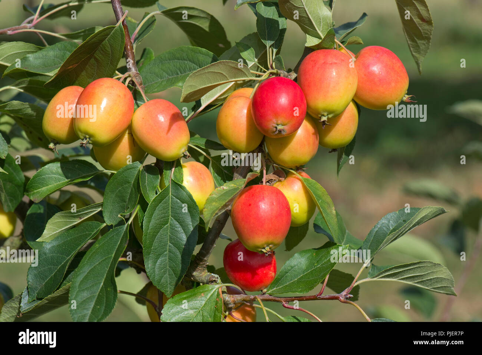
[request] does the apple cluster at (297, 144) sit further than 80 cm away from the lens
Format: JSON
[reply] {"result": false}
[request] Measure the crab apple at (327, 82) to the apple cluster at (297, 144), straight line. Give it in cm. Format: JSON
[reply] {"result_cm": 4.0}
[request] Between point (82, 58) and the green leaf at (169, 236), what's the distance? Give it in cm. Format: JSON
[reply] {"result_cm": 11.8}
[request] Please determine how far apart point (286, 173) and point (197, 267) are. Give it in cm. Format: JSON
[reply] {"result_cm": 7.9}
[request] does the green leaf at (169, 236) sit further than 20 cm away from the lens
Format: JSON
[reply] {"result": true}
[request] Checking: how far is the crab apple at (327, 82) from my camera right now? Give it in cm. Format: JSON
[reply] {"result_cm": 37.6}
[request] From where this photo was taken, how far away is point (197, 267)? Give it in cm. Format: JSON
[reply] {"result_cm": 41.6}
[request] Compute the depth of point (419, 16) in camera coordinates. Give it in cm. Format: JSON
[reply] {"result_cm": 40.7}
